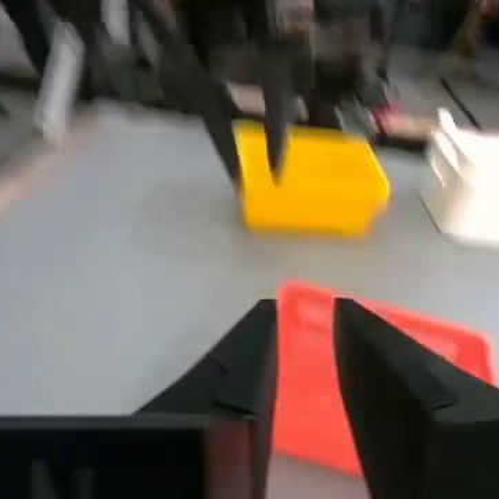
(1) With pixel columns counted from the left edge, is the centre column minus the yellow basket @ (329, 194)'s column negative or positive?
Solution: negative
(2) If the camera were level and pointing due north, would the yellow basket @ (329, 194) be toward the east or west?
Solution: east
